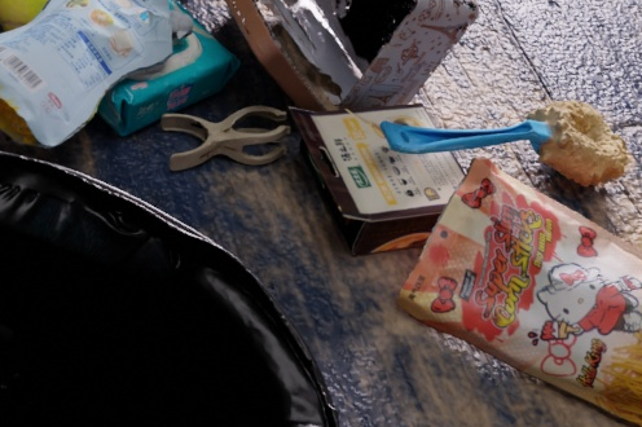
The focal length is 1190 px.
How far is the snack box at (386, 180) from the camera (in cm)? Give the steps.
Edges: (314, 172), (463, 172)
Physical size parallel to the image plane: about 11.5 cm
Size in the image = 463 - 314 = 149 px
Distance = focal length * physical size / size in the image = 1190 * 11.5 / 149 = 91.8 cm
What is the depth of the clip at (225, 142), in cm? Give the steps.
Edges: (161, 129), (287, 117)
Physical size parallel to the image plane: about 10.0 cm
Size in the image = sqrt((287 - 161)^2 + (129 - 117)^2) = 127 px
Distance = focal length * physical size / size in the image = 1190 * 10.0 / 127 = 93.7 cm
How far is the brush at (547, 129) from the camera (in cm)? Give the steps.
Edges: (383, 126), (625, 170)
Physical size parallel to the image plane: about 19.6 cm
Size in the image = sqrt((625 - 383)^2 + (170 - 126)^2) = 246 px
Distance = focal length * physical size / size in the image = 1190 * 19.6 / 246 = 94.8 cm
